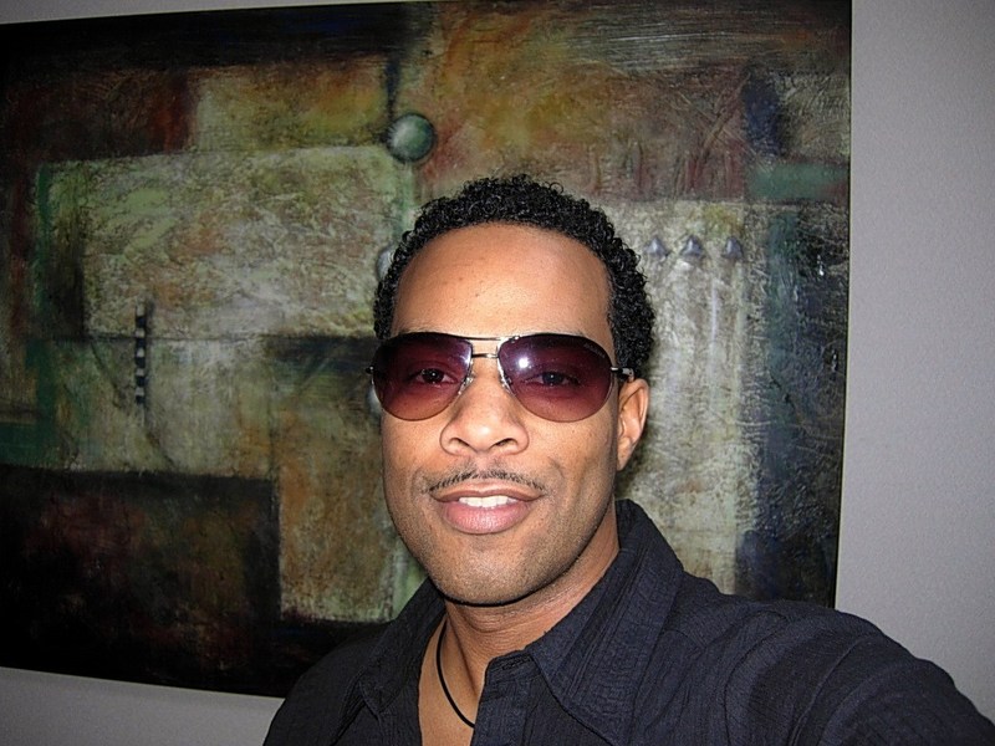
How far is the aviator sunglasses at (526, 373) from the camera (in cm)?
60.7
